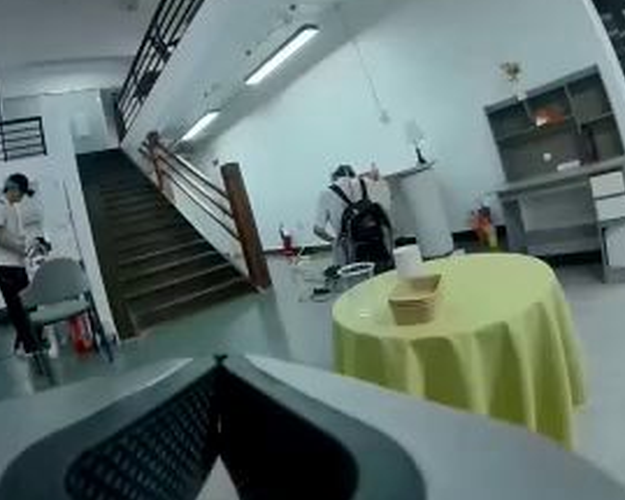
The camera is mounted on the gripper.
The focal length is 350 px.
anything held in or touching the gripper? No, nothing
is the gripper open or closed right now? The gripper looks closed, with its fingertips meeting.
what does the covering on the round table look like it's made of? It looks like it's made of fabric.
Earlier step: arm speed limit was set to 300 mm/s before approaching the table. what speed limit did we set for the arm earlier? 300 mm/s
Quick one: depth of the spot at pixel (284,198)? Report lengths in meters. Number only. 4.72
